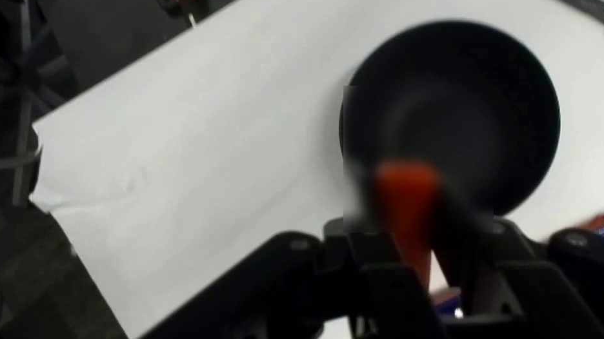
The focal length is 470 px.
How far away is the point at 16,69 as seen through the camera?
125.2 centimetres

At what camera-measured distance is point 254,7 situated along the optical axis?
0.497m

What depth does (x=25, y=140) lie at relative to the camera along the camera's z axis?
4.978 feet

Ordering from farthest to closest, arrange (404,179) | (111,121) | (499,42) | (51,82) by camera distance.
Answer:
(51,82), (111,121), (499,42), (404,179)

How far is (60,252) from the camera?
1531mm

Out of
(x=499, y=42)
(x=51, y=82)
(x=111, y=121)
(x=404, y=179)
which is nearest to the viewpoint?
(x=404, y=179)

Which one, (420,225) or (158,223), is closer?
(420,225)

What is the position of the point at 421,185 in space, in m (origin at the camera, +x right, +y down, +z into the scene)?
(0.040, 0.005, 0.154)

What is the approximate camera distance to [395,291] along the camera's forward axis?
93 mm

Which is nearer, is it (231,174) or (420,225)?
(420,225)

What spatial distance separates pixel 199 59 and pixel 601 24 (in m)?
0.392

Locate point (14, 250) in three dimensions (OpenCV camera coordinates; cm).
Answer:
(-91.6, 26.1, 157.3)

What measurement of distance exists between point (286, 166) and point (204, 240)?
11.7cm

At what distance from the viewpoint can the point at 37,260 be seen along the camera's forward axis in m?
1.549

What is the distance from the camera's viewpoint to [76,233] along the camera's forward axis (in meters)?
0.519

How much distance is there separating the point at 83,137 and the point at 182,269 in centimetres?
16.6

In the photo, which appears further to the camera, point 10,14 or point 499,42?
point 10,14

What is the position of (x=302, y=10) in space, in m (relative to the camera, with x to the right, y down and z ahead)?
(0.001, -0.164, 0.494)

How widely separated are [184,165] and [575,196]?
39.0 cm

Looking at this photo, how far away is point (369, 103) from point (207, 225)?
0.703ft

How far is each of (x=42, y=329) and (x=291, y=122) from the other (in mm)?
1395

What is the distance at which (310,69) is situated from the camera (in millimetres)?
494

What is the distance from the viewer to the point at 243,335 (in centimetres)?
9.9
